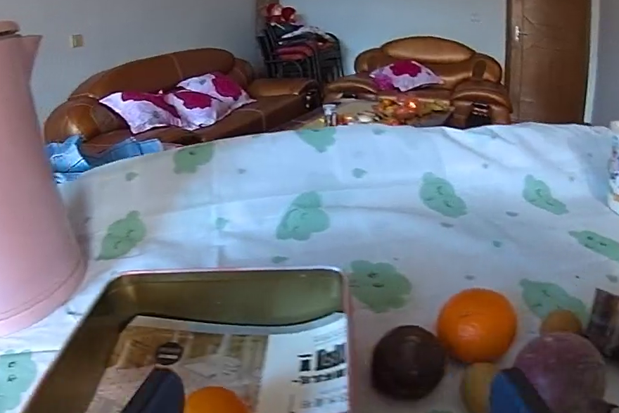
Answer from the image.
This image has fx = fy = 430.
Knock the pink kettle into the orange at <477, 323>: which way does the orange at <477, 323> go on camera, right or left? -> Right
If the camera pans right, does the dark fruit at <407, 367> leave the frame earlier or later than whatever is at the centre right now? -> Later
Where would the dark fruit at <407, 367> land, top or bottom, once the image is given a quarter-turn counterclockwise? -> Top
Of the two ends of the x-interval covering the pink kettle and the orange at <477, 323>, which, left or right, is set by the orange at <477, 323>? -> Right
